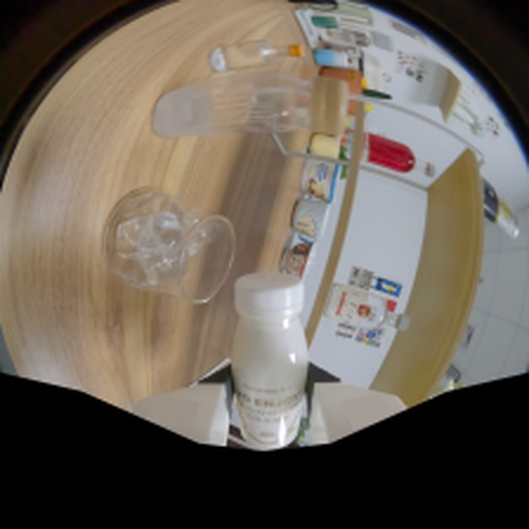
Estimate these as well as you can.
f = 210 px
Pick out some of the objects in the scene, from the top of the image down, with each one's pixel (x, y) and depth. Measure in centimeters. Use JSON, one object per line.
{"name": "clear plastic bottle", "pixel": [246, 100], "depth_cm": 8.7}
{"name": "red bottle", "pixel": [397, 157], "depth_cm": 16.8}
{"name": "clear glass cup", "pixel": [149, 242], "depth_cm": 11.5}
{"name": "clear plastic bottle", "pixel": [360, 308], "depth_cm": 18.4}

